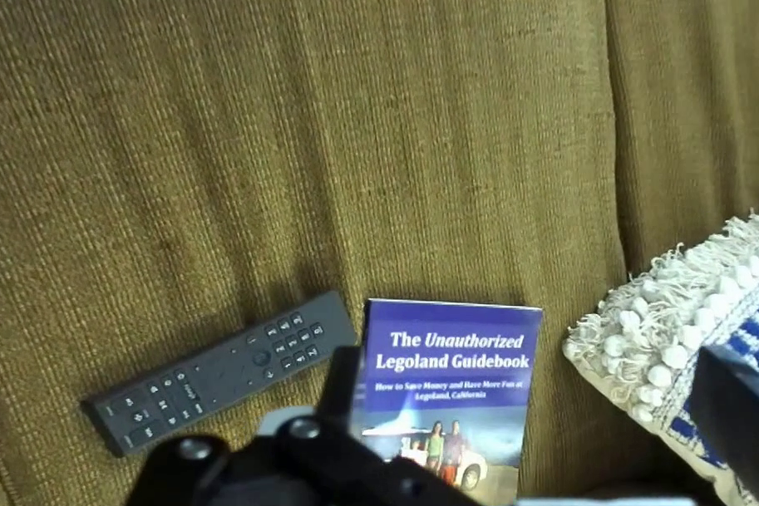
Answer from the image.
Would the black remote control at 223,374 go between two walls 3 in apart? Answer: Yes
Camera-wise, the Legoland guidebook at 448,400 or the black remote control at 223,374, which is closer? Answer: The black remote control
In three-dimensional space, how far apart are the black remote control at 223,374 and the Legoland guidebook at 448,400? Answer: 182 mm
